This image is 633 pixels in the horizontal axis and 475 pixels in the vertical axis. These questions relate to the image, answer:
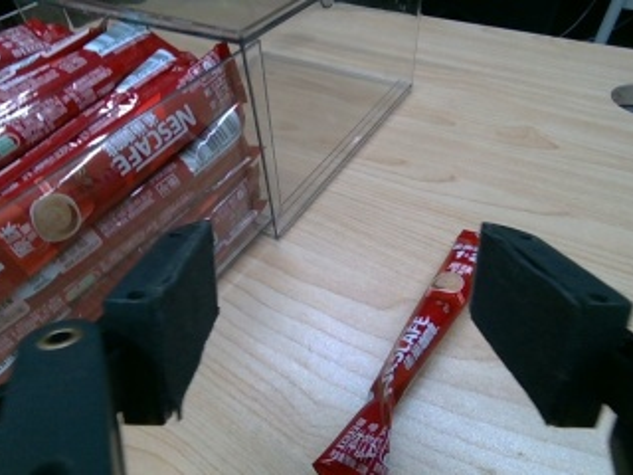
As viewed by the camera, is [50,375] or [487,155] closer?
[50,375]

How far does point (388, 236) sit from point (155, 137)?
0.431ft

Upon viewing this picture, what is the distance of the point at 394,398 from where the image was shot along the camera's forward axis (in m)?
0.164

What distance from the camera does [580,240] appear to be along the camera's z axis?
0.739 feet

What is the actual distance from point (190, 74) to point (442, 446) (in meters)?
0.171

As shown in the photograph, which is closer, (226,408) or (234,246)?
(226,408)

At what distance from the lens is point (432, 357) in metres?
0.185

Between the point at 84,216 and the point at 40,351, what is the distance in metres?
0.085

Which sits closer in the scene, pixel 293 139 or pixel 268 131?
pixel 268 131

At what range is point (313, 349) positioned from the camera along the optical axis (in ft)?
0.625

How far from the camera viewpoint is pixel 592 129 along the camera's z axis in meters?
0.291

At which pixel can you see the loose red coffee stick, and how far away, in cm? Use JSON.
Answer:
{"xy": [412, 349], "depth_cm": 17.0}

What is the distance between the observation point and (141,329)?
68 mm

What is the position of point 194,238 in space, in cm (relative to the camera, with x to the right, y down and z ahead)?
(-2.6, 0.0, 9.0)

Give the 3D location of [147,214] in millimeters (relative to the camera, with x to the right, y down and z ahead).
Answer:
(-63, -9, 160)

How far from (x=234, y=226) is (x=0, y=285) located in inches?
4.08

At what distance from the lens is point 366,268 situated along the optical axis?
220mm

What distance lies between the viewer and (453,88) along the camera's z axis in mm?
338
